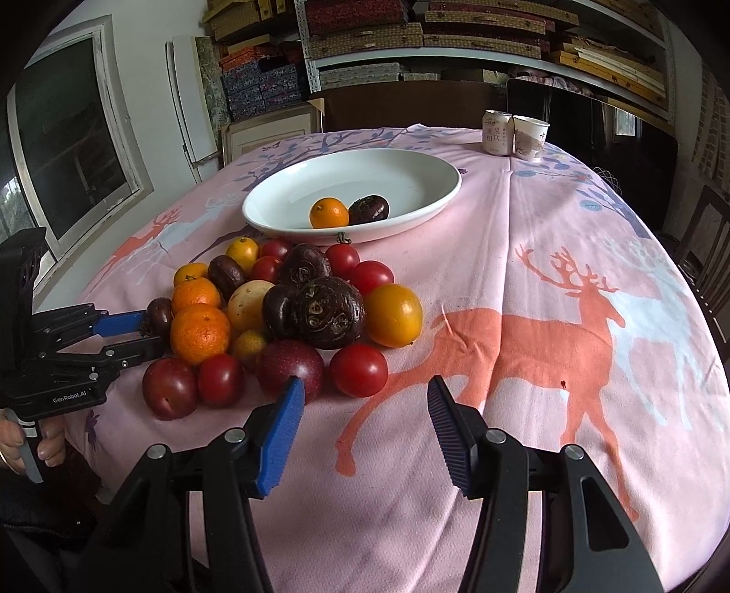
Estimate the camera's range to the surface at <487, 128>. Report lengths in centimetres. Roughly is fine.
approx. 42 centimetres
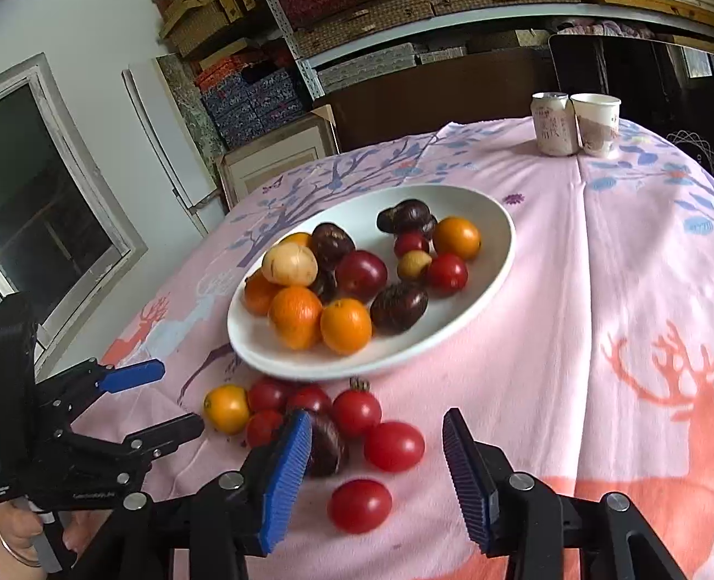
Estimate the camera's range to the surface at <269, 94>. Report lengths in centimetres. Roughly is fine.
approx. 135 centimetres
